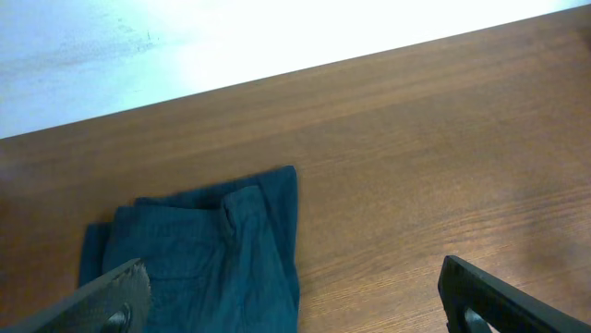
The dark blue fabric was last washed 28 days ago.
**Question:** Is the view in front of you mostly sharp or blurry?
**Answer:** blurry

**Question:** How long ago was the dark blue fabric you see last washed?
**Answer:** 28 days ago

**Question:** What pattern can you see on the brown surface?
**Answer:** wood grain

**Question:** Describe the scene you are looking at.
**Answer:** A dark blue piece of fabric lies loosely folded on a brown wooden surface, towards the left. A pale, bright area runs along the top beyond the wood. Your two dark gripper fingers show at the bottom corners.

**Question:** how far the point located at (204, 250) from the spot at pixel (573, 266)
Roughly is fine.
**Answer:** 19 in

